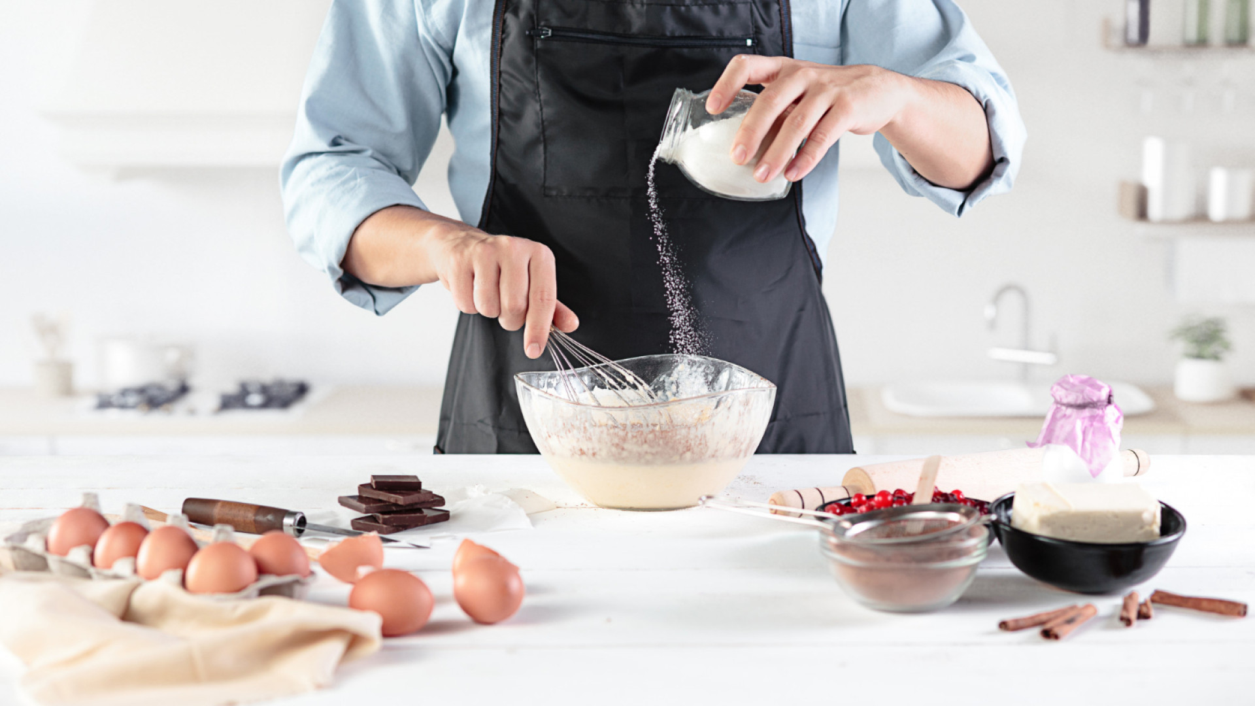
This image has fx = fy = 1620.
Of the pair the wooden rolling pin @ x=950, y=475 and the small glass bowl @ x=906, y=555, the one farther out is the wooden rolling pin.
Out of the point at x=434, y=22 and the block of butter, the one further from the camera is the point at x=434, y=22.
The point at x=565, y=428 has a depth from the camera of 1.4 m.
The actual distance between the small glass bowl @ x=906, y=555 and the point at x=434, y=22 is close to 0.9 m.
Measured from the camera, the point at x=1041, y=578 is 1.2 m away.
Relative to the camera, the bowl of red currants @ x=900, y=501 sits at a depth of 1.3 m.
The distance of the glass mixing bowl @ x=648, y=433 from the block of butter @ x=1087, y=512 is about 0.4 m.
